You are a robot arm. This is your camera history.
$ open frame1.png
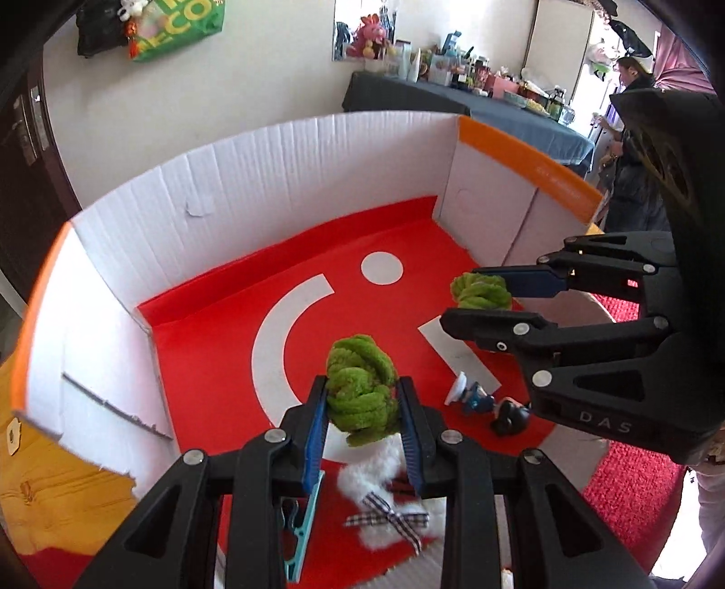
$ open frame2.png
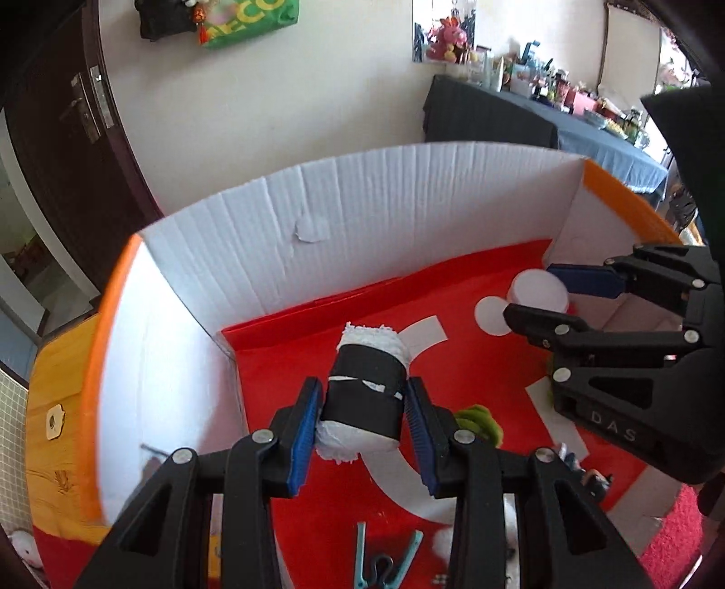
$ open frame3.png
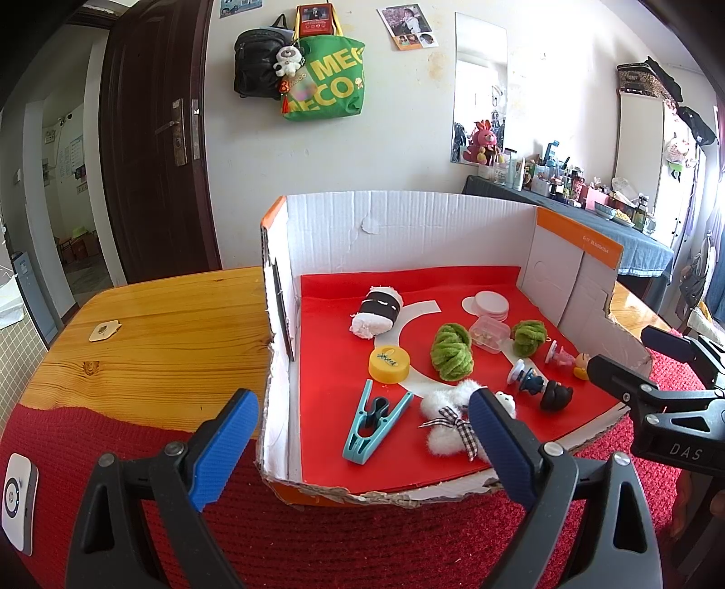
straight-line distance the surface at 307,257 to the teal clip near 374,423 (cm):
16.7
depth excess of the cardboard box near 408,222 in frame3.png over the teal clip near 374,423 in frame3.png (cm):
10.5
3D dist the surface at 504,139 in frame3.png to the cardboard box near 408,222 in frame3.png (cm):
132.6
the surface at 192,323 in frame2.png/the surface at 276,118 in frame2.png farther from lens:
surface at 276,118 in frame2.png
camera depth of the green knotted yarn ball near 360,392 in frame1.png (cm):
10.0
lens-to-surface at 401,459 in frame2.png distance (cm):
13.5
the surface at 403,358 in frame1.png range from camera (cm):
16.9
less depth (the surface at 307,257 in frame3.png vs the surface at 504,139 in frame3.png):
surface at 307,257 in frame3.png
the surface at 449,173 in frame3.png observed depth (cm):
118.4
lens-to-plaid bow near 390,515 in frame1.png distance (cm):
9.9
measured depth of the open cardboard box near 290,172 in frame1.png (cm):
15.3
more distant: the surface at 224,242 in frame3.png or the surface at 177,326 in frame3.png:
surface at 224,242 in frame3.png
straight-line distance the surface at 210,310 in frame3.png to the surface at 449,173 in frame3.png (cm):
128.0
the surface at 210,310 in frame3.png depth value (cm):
27.7
